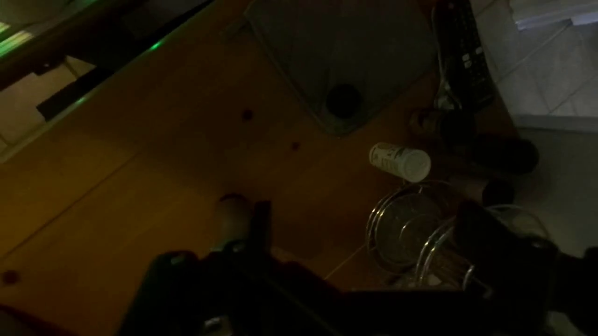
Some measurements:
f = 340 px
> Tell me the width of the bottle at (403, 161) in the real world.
around 3.7 cm
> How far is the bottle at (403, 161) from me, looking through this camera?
around 42.5 cm
